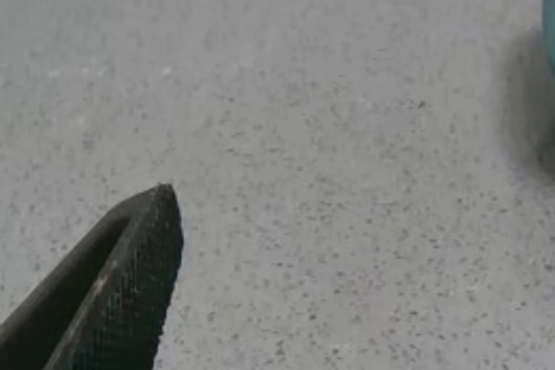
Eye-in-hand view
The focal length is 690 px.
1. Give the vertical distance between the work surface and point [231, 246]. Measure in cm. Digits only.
0.0
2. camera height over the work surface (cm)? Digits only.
26.6
